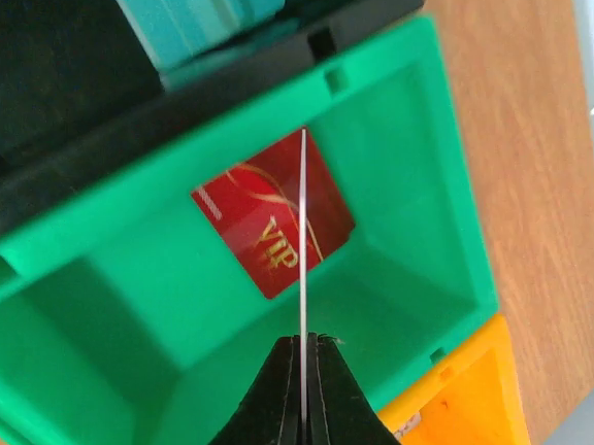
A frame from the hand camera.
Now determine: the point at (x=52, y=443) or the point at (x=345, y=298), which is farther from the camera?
the point at (x=345, y=298)

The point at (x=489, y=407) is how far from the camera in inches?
8.1in

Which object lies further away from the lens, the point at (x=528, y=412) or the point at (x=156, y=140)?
the point at (x=528, y=412)

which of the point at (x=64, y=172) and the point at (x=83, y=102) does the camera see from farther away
the point at (x=83, y=102)

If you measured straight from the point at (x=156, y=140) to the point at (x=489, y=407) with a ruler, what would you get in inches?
8.1in

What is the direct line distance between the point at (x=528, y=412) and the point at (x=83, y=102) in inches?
16.6in

